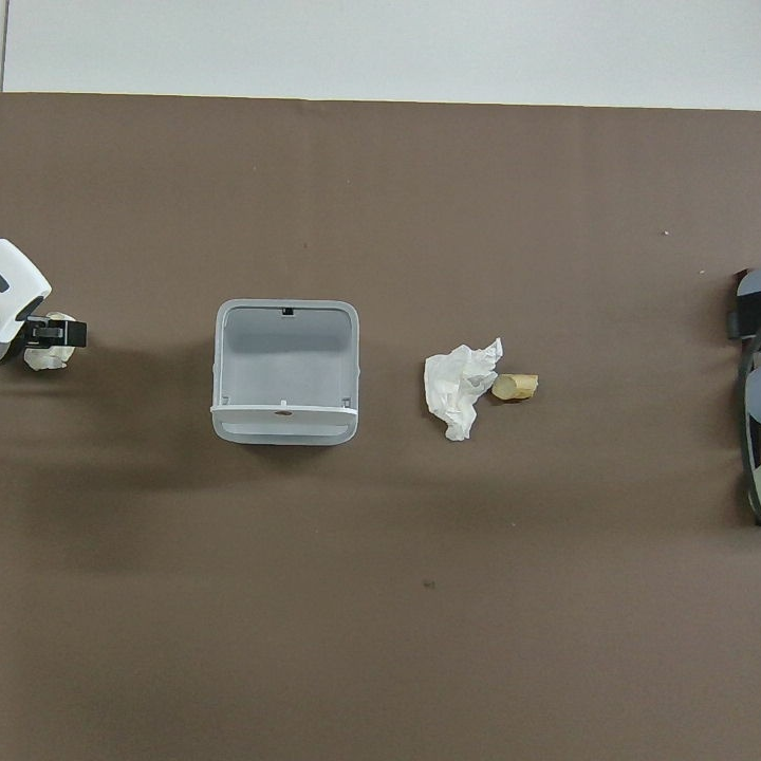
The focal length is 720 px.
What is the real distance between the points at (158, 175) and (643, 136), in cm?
62.3
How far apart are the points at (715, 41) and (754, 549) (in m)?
0.65
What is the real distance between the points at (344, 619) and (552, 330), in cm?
43.2
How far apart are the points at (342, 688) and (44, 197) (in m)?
0.69
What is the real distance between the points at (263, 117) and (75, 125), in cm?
24.1
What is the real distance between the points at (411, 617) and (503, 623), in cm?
10.8
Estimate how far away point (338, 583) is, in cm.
85.0
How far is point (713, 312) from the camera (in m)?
0.89
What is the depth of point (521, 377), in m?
0.86
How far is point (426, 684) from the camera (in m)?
0.83
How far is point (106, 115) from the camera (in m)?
0.93
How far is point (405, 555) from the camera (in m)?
0.85
